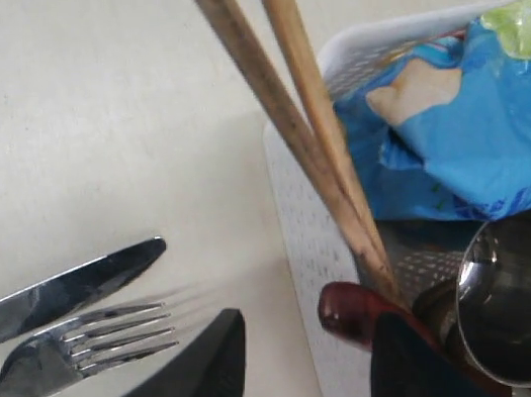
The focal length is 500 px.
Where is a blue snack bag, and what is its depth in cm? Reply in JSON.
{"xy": [490, 120], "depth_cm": 13.2}
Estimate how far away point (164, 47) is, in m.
0.210
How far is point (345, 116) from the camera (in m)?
0.195
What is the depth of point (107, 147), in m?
0.205
